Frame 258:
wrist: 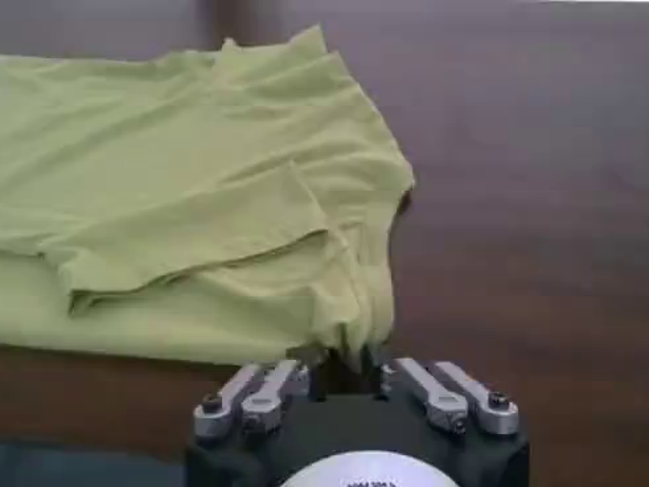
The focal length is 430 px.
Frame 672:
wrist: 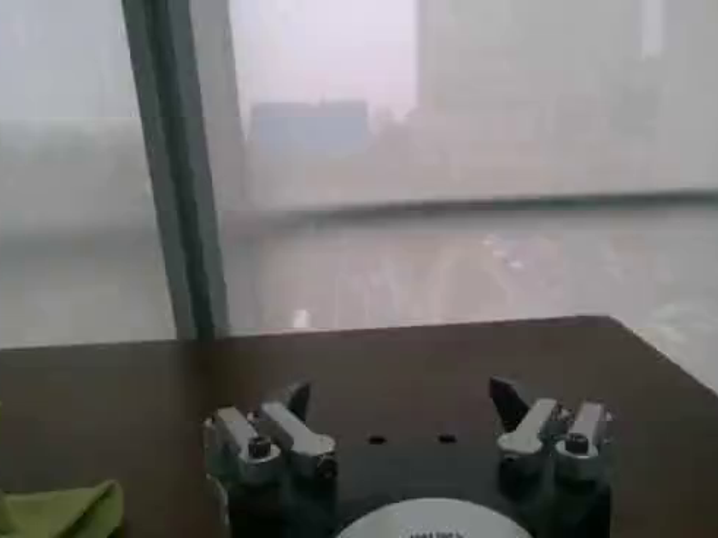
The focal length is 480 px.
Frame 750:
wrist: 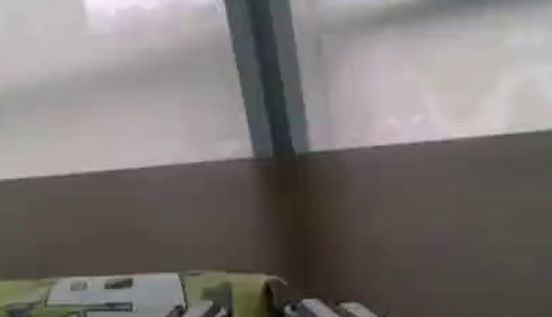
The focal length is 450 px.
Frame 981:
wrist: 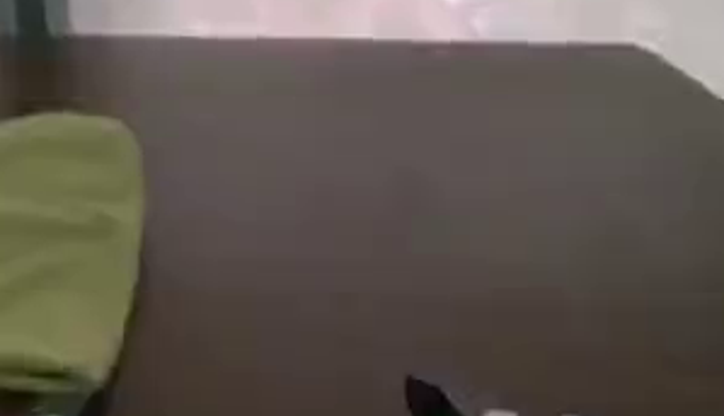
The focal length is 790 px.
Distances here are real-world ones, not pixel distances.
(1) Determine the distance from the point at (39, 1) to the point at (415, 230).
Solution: about 63.5 centimetres
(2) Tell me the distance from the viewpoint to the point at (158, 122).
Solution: about 59.7 centimetres
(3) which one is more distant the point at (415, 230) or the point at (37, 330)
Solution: the point at (415, 230)
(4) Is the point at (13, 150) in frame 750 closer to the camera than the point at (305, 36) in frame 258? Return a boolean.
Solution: false
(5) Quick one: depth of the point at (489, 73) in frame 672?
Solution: about 77.7 centimetres
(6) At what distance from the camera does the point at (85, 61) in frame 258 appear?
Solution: about 43.6 centimetres
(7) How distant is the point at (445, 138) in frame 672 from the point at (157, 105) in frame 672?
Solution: about 47.5 centimetres
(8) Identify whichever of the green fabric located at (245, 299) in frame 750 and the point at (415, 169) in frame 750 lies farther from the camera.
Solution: the point at (415, 169) in frame 750
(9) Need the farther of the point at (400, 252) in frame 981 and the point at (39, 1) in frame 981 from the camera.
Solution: the point at (39, 1) in frame 981
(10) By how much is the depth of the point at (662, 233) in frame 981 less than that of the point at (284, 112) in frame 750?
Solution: 24.9 centimetres
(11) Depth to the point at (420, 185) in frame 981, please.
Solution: about 54.4 centimetres
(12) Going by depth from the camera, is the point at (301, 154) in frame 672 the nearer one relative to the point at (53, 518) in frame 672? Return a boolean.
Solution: false
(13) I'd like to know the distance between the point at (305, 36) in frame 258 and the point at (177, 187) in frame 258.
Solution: about 25.5 centimetres
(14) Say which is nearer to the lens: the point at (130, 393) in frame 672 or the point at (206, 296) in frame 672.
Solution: the point at (130, 393) in frame 672
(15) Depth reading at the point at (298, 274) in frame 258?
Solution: about 26.1 centimetres
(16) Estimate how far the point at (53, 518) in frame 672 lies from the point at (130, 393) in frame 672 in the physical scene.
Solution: about 19.8 centimetres
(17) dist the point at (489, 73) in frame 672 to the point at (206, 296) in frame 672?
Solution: about 61.8 centimetres
